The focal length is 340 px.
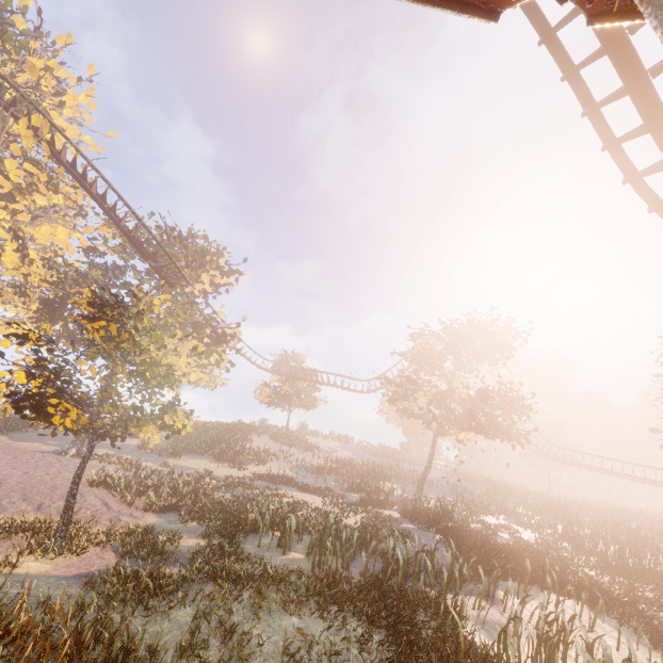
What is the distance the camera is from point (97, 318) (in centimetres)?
935

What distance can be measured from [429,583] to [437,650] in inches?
155

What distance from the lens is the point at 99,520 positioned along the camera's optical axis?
1175 centimetres

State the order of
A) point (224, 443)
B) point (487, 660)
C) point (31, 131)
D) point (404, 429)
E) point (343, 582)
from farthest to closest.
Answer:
point (404, 429) > point (224, 443) > point (31, 131) > point (343, 582) > point (487, 660)

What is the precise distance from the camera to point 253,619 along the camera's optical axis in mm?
6492

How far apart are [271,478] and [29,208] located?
29.1 metres

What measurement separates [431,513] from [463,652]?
54.6 ft

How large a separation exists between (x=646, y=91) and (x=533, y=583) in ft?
49.8

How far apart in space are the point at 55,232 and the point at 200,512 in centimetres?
3047

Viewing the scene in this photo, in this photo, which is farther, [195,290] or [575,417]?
[575,417]

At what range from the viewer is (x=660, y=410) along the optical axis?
7851 centimetres

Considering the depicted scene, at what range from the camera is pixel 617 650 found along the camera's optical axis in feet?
32.3

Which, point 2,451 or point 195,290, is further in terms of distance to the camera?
point 195,290

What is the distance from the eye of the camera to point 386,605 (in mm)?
8049

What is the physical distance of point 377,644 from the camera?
6926 millimetres

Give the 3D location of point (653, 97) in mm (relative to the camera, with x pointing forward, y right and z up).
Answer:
(6537, 6160, 4456)

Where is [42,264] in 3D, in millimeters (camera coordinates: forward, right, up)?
(27257, -22981, 5251)

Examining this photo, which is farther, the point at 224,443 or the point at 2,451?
the point at 224,443

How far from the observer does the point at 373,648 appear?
6790mm

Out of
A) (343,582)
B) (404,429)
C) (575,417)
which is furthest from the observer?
(575,417)

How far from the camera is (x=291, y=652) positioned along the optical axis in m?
5.90

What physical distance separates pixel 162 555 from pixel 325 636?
4.58 metres

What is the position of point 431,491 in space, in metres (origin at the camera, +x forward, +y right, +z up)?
(32.17, 9.48, -15.28)
